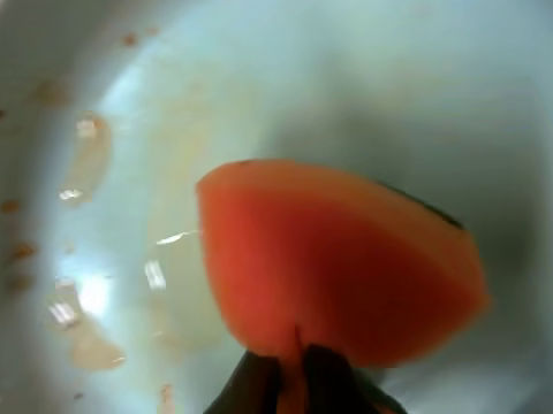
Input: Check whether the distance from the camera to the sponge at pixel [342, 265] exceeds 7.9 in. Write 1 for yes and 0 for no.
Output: 0
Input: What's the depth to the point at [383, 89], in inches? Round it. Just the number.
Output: 4
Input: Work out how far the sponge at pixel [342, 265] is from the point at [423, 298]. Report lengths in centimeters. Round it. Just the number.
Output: 2
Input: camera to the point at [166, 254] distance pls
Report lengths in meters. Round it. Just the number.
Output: 0.10
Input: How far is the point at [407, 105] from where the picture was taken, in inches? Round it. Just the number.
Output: 4
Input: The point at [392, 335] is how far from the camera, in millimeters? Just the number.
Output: 88
